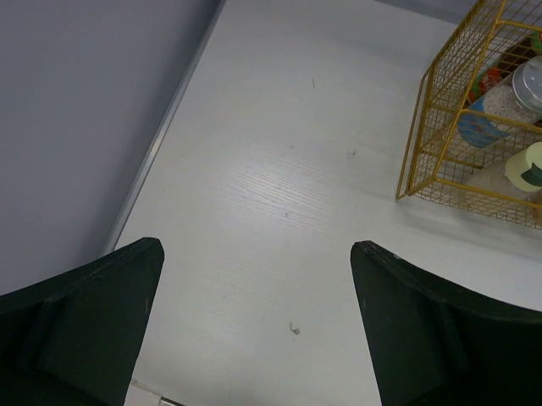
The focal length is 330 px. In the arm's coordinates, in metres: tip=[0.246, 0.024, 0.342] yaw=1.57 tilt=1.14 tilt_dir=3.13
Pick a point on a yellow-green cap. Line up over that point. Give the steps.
Yellow-green cap: pixel (523, 167)
Where the gripper would land: (262, 280)
Offset right in the picture: about 0.286 m
Offset up in the picture: about 0.113 m
Picture right, in the arm's axes = (cos(yaw), sin(yaw)) = (cos(1.57), sin(1.57)) = (0.001, 1.000)
Picture up, in the arm's axes = (-sin(yaw), cos(yaw)) = (-1.000, 0.001)
Move = offset right * picture right + offset up * picture up = 0.286 * (0.001, 1.000) + 0.113 * (-1.000, 0.001) = (-0.113, 0.286) m
Target = tip + move = (0.246, 0.024) + (-0.113, 0.286) = (0.133, 0.310) m
Distance to move = sqrt((-0.113)^2 + 0.286^2) = 0.308 m
Lined up already (within 0.02 m)? 0.308 >= 0.02, so no
